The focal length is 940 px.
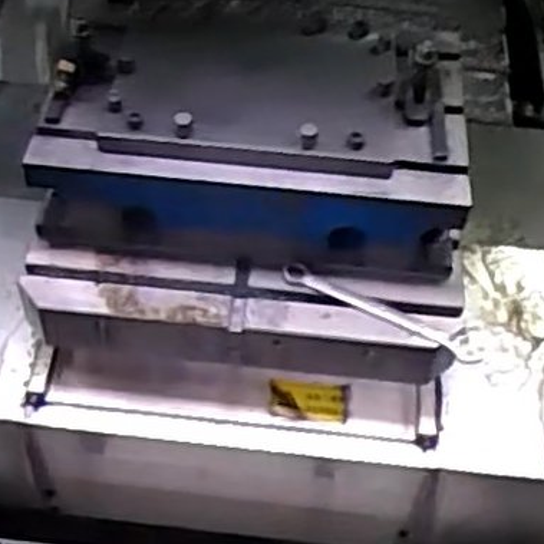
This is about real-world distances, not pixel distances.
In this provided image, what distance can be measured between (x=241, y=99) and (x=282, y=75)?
8.7 cm

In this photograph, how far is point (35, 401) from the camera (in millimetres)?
1312

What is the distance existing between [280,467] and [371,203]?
628 millimetres

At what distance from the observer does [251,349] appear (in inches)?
50.50

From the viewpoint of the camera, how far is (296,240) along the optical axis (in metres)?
1.25

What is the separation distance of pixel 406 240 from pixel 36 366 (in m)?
0.55

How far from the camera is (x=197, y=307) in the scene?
124.8cm

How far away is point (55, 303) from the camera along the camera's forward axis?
4.095 ft

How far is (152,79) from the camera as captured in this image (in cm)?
126.4

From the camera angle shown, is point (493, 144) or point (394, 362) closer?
point (394, 362)

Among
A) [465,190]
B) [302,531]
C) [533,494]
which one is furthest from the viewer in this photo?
[302,531]

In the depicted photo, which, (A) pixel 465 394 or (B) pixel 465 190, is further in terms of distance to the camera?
(A) pixel 465 394

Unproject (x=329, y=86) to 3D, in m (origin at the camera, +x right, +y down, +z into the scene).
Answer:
(0.078, -0.254, 1.274)

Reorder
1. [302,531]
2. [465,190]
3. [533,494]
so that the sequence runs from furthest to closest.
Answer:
[302,531] > [533,494] > [465,190]

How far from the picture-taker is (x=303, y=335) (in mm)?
1238

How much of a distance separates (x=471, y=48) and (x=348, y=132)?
112.5cm

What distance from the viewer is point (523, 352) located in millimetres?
1390

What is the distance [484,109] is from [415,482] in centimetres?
103.7

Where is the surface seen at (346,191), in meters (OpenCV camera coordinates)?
(0.096, -0.104, 1.212)

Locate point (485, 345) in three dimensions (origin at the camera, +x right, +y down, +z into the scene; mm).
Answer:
(315, 107, 1396)

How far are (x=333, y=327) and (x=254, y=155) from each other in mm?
248

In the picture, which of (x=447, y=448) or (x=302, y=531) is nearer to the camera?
(x=447, y=448)

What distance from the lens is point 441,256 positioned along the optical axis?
50.09 inches
